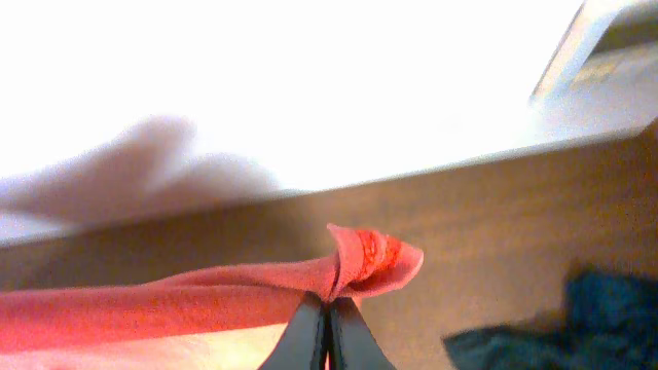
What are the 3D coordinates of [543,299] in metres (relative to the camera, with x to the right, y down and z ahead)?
(0.269, 0.143, 0.409)

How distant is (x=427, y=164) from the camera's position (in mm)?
511

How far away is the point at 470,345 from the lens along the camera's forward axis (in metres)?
0.40

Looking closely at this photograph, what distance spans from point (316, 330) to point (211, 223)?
0.49m

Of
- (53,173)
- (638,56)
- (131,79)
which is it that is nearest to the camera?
(131,79)

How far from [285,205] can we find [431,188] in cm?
22.4

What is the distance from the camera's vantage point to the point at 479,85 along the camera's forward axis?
0.38 metres

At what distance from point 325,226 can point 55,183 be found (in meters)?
0.37

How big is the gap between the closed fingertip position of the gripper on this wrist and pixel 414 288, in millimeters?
377

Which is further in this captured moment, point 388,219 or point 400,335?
point 388,219

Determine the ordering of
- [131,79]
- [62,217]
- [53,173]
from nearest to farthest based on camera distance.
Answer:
1. [131,79]
2. [53,173]
3. [62,217]

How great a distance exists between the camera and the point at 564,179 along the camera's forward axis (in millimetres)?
474

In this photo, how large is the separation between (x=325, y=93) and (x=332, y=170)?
16.2 centimetres

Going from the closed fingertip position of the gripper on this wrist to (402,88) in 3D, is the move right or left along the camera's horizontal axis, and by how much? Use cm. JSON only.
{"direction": "right", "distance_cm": 8.5}

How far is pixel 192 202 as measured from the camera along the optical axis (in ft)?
1.75

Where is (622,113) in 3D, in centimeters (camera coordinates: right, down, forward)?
(40.5, -9.6, 45.2)

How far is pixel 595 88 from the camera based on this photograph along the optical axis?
0.39m

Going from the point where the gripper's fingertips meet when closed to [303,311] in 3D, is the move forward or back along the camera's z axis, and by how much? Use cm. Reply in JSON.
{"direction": "back", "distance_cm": 1.8}

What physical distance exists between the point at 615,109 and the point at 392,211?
1.067 ft

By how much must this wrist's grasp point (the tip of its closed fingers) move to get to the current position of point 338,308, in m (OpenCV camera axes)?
(0.003, -0.006, -0.017)

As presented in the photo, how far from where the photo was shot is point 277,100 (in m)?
0.36

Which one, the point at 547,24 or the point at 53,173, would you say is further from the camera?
the point at 53,173

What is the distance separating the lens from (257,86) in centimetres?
33.9

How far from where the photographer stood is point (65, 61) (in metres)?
0.28

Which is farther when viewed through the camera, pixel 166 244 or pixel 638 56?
pixel 166 244

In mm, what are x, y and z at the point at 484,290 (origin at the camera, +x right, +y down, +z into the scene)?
(203, 136, 424)

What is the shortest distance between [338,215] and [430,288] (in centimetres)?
16.2
